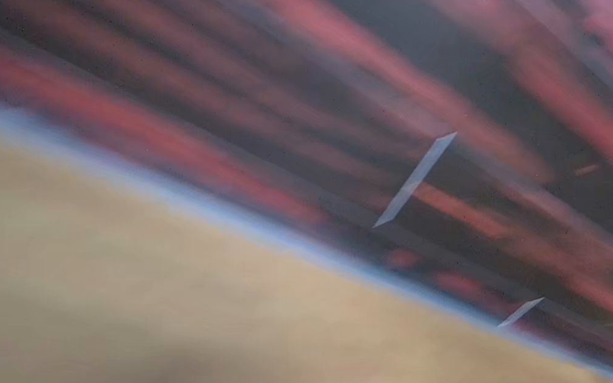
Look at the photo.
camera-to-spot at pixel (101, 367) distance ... 0.256 m.
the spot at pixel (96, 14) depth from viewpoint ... 0.319 m.
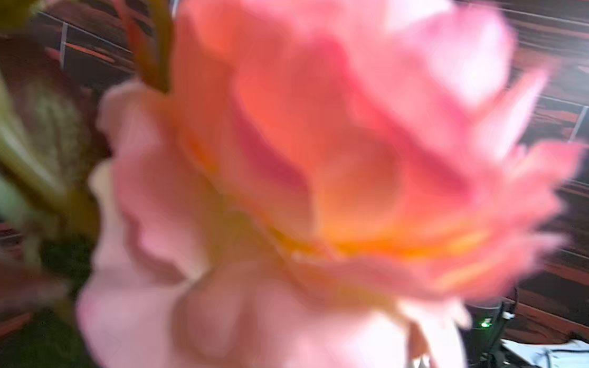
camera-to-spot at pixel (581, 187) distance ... 0.674 m.
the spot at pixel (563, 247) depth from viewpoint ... 0.680 m.
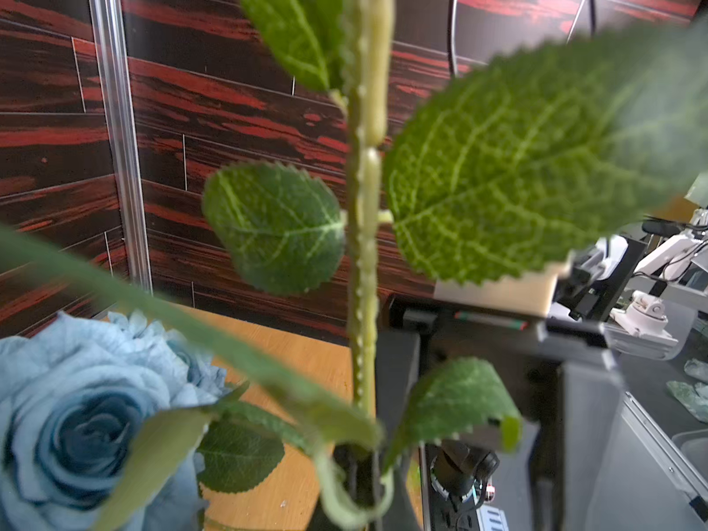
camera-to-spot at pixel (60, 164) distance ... 0.528 m.
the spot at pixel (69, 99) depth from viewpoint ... 0.520 m.
